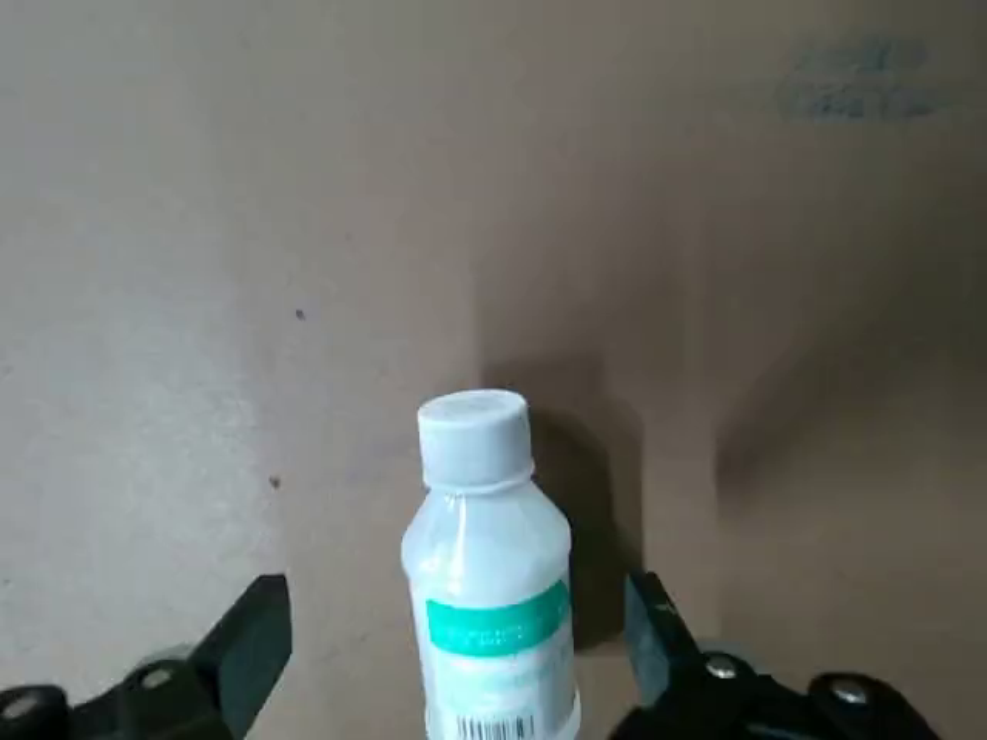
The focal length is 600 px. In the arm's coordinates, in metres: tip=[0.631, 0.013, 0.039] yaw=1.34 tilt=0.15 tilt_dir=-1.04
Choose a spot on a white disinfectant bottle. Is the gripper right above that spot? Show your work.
White disinfectant bottle: pixel (485, 548)
Going straight down, the gripper lands at: (462, 581)
Gap right in the image ≈ 0.007 m
Gap up in the image ≈ 0.013 m
Image right, in the arm's axes = (cos(yaw), sin(yaw)) = (cos(1.34), sin(1.34)) = (0.229, 0.973)
Image up, in the arm's axes = (-sin(yaw), cos(yaw)) = (-0.973, 0.229)
Move = gap right · image right + gap up · image up = 0.007 · (0.229, 0.973) + 0.013 · (-0.973, 0.229) = (-0.011, 0.010) m
Goal = tip + move = (0.631, 0.013) + (-0.011, 0.010) = (0.620, 0.023) m
Length of the move = √((-0.011)² + 0.010²) = 0.015 m
Lined up (within 0.02 m)? 0.015 < 0.02, so yes
